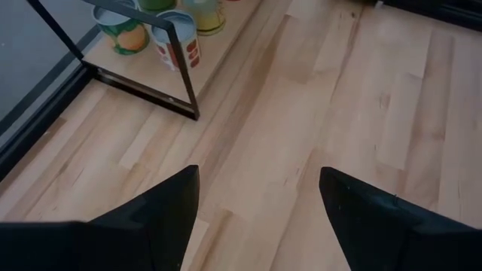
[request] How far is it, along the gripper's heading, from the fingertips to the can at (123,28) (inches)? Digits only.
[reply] 10.9
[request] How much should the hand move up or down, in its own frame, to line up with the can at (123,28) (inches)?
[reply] up by 3.3
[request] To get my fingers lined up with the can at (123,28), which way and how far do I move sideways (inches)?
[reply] left by 7.1
